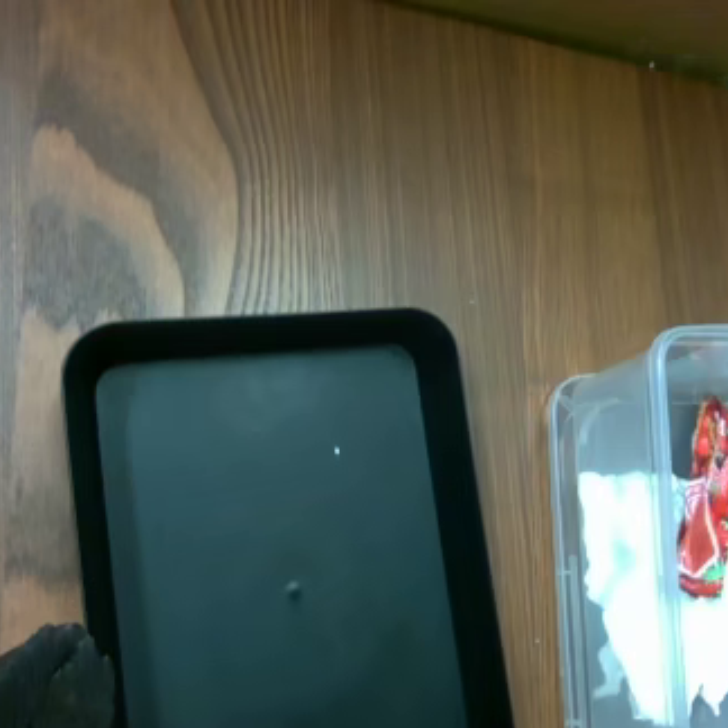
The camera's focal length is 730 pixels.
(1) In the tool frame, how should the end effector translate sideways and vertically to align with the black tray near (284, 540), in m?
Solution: left 0.088, down 0.155
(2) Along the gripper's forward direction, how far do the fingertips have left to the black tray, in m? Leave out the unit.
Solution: 0.234
